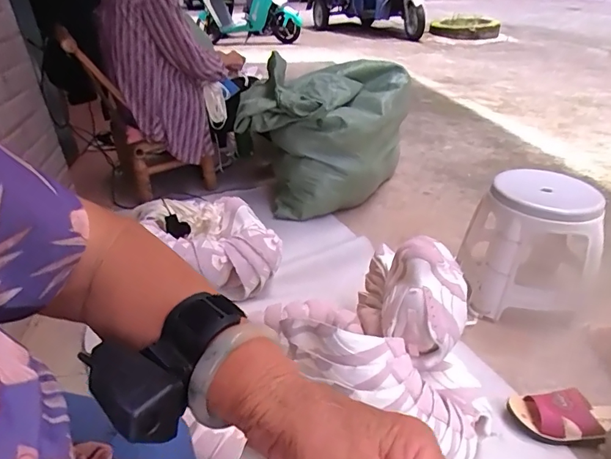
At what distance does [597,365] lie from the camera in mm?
890

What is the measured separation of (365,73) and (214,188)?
2.247 feet

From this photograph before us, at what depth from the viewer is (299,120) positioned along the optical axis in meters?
1.324

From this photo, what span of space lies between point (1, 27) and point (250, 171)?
0.951 metres

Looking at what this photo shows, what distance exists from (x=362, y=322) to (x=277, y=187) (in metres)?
0.745

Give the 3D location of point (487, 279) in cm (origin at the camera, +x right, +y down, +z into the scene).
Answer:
(44.5, 12.3, 108.8)

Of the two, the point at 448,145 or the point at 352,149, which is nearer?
the point at 352,149

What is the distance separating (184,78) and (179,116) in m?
0.123

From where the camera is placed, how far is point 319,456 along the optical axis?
20.3cm

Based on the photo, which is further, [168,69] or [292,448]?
[168,69]

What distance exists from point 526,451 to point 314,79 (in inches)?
43.77

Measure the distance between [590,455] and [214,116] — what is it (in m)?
1.355

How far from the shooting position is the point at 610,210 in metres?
1.579

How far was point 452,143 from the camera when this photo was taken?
2.184 meters

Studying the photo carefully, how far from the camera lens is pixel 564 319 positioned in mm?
986

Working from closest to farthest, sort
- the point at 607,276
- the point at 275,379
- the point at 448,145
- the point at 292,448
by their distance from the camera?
the point at 292,448 < the point at 275,379 < the point at 607,276 < the point at 448,145

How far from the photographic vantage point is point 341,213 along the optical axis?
1522 millimetres

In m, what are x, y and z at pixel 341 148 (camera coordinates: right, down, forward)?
(0.112, -0.250, 1.374)

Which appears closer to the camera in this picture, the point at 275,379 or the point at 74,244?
the point at 275,379

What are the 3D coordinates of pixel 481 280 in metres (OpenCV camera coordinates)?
(0.436, 0.126, 1.100)

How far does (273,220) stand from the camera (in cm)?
151.2

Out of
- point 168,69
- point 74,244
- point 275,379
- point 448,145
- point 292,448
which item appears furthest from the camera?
point 448,145

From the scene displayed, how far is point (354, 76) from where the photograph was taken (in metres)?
1.550
